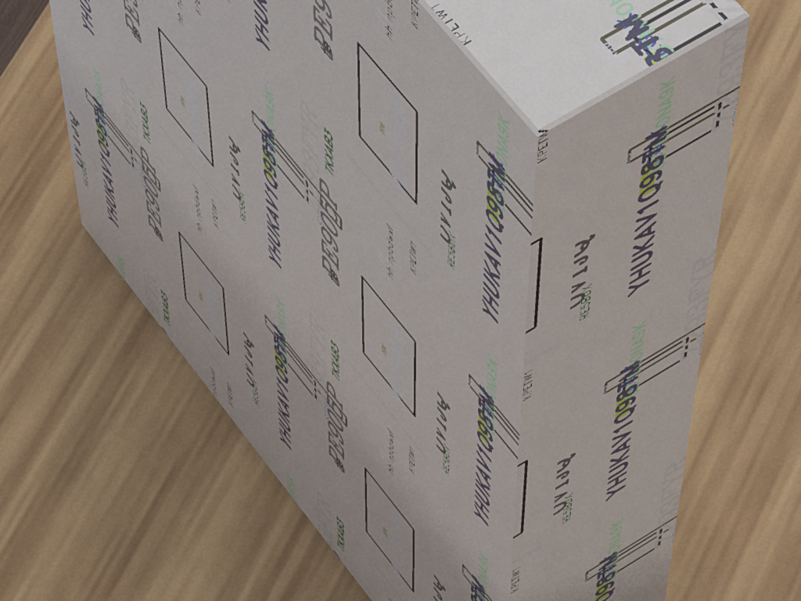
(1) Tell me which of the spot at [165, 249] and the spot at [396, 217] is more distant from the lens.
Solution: the spot at [165, 249]
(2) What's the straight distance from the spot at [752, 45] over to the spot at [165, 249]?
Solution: ~20.4 centimeters
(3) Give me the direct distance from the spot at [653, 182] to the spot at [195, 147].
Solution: ~18.0 centimeters
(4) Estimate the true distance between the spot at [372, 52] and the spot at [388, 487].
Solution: ~17.0 centimeters
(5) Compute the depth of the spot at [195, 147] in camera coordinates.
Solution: ~79.8 centimeters
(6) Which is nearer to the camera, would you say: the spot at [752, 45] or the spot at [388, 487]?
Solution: the spot at [388, 487]
